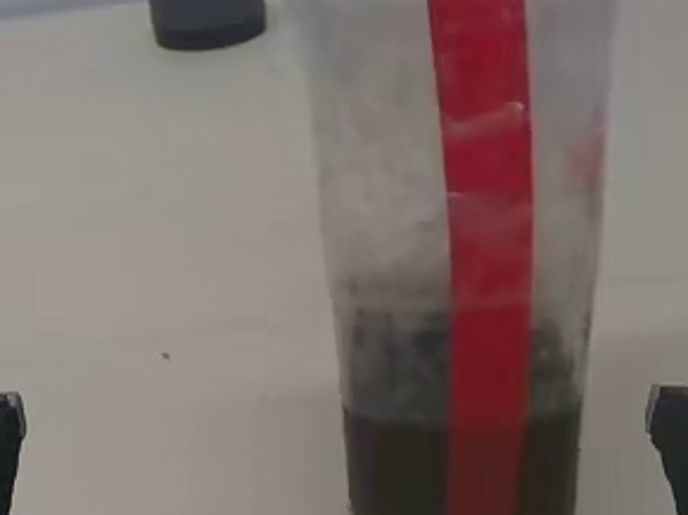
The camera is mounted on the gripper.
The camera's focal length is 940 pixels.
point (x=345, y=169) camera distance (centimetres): 14.0
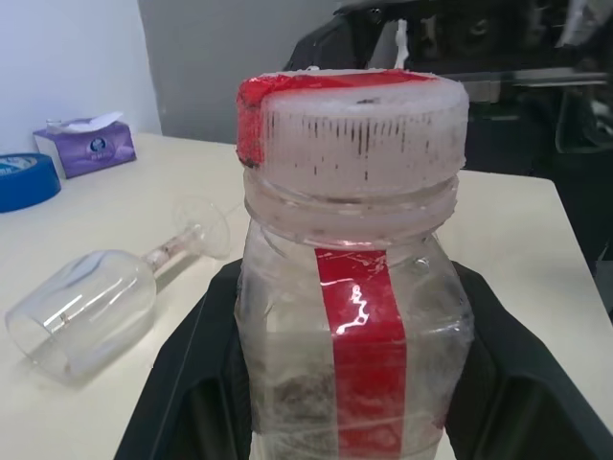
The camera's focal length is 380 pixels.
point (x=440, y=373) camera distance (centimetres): 6.4
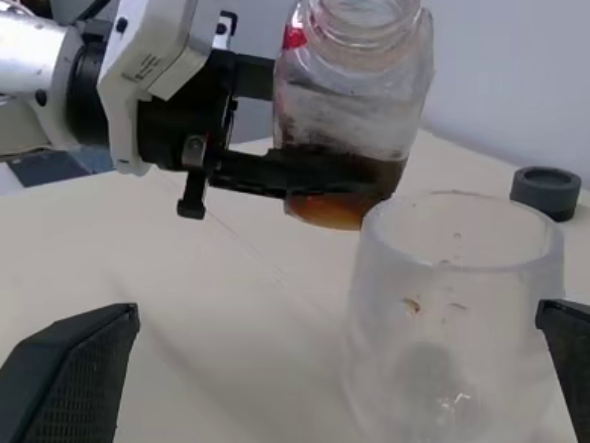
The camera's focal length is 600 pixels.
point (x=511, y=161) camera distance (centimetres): 76.0
